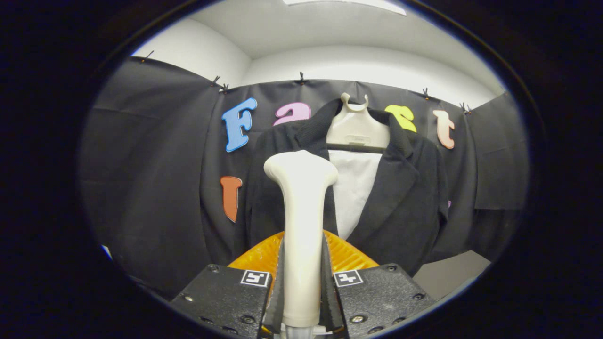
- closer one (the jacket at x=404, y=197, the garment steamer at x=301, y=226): the garment steamer
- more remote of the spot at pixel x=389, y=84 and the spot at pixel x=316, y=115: the spot at pixel x=389, y=84
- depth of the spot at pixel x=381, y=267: 6.2cm
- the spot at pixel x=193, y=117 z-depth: 63.5cm
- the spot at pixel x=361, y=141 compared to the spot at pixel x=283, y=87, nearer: the spot at pixel x=361, y=141
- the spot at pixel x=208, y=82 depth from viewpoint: 67.4cm
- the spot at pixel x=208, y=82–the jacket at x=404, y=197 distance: 119.0cm
